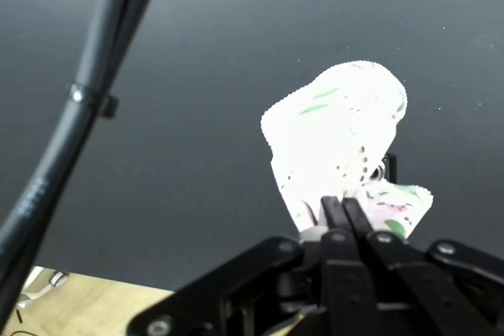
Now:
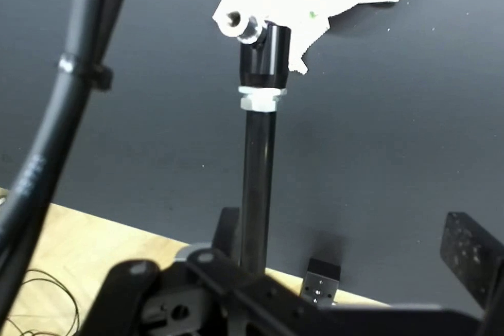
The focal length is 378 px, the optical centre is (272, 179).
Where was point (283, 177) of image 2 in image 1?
hidden
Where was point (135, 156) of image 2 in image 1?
[220, 236]
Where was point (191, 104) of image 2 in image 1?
[268, 187]
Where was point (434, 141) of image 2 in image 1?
[494, 195]
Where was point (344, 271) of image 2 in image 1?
hidden
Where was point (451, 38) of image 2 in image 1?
[496, 108]
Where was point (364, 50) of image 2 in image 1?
[419, 126]
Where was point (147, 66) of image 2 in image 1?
[226, 160]
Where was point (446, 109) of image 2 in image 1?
[501, 167]
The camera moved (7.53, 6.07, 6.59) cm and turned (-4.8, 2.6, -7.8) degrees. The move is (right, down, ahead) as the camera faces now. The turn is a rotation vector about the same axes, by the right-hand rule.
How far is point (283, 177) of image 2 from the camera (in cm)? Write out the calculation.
In image 1: hidden, so can't triangulate
Estimated depth ≈ 49.7 cm
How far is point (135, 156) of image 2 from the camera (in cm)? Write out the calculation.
In image 1: (220, 236)
Lens distortion: small
Corrected for the turn = (220, 236) rotated by (4.8, -2.6, 7.8) degrees = (198, 196)
Parallax in x = 198 - 135 = 63 px
Pixels from centre = 198 - 272 = -74 px
Depth = (focal length · move right - pixels from centre · move ahead) / parallax = (378 · 7.53 - (-74) · 6.59) / 63 = (2846.34 - (-487.66)) / 63 = 3334 / 63 = 52.9 cm
